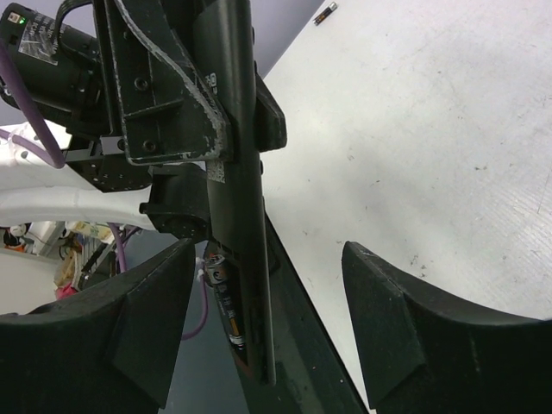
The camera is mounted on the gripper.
Between pixel (478,18) and pixel (92,397), the one more in the foreground is pixel (92,397).
The estimated depth of pixel (86,297) from the camera is eight centimetres.
From the look of it, pixel (367,161) is thirty-nine centimetres from the camera.
Seen from the camera, pixel (94,75) lies at a depth of twenty-three centimetres.
Measured point to point, pixel (84,153) and pixel (92,397) are twenty-seven centimetres apart.
The distance from pixel (478,18) to pixel (367,161) is nineteen centimetres.
